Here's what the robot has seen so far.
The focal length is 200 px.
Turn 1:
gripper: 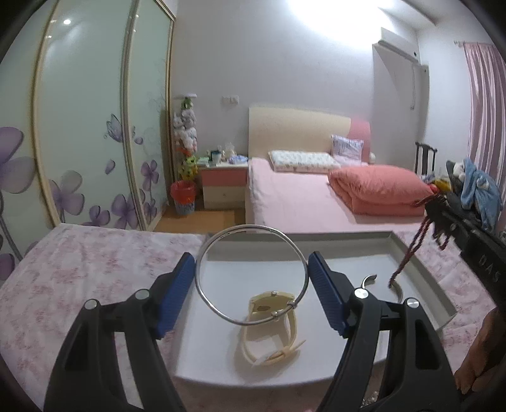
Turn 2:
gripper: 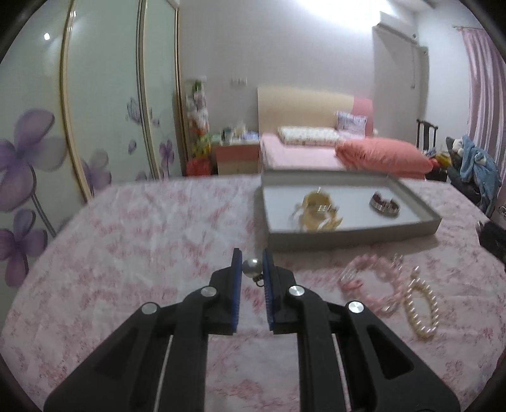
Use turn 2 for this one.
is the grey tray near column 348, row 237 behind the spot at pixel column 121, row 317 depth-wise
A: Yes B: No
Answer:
A
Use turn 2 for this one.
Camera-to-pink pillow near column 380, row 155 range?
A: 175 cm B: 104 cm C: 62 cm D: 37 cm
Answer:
B
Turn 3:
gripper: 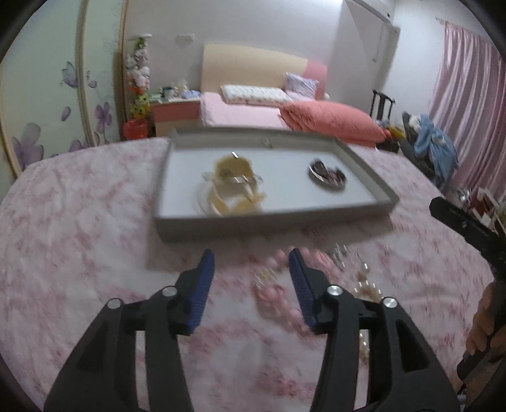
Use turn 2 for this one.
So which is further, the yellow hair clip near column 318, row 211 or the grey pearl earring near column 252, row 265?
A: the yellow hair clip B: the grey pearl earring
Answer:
A
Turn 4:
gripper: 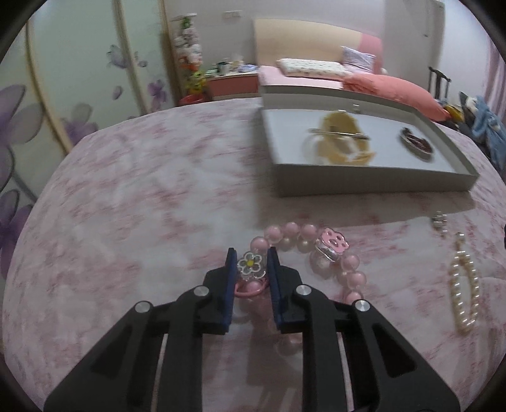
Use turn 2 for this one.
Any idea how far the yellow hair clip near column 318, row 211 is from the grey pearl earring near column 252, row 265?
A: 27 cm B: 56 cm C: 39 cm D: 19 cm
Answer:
D
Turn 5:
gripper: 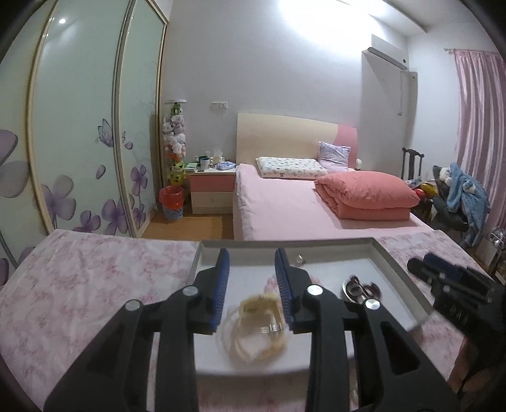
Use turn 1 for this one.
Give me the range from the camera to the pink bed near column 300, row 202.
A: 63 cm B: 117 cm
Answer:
B
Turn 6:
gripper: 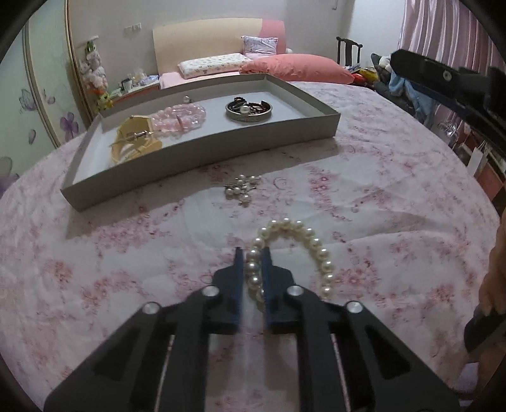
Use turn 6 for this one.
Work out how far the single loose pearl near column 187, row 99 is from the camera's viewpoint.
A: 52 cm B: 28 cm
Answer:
B
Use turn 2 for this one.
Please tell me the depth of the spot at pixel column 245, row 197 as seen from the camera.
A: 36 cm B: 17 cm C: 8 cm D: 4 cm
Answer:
A
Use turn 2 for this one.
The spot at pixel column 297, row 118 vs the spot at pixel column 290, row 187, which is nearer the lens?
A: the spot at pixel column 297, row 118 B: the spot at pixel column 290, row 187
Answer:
B
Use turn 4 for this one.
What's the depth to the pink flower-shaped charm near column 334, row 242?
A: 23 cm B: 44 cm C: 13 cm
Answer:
C
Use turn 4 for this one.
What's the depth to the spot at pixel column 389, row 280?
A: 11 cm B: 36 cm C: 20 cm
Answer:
A
